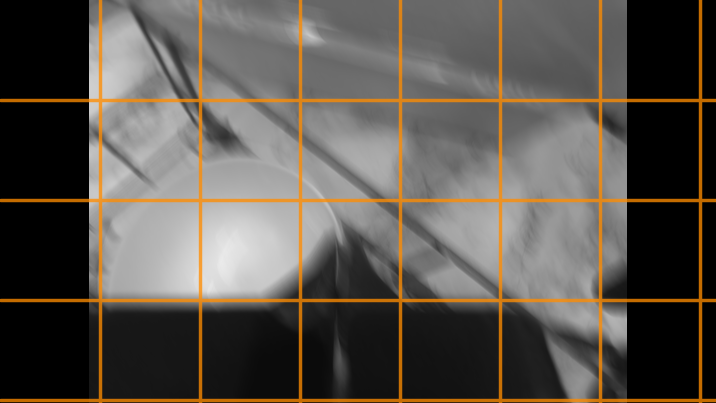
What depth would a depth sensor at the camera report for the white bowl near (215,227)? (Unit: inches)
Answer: 7.1 inches
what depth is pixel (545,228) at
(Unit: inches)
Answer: 14.4 inches
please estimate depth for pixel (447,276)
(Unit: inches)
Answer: 13.0 inches
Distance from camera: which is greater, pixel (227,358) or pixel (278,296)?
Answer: pixel (278,296)
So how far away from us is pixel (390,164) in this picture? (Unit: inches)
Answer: 14.1 inches
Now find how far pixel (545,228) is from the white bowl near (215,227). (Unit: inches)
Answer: 13.5 inches
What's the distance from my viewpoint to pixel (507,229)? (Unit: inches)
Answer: 14.1 inches
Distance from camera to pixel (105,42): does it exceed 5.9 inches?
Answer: yes
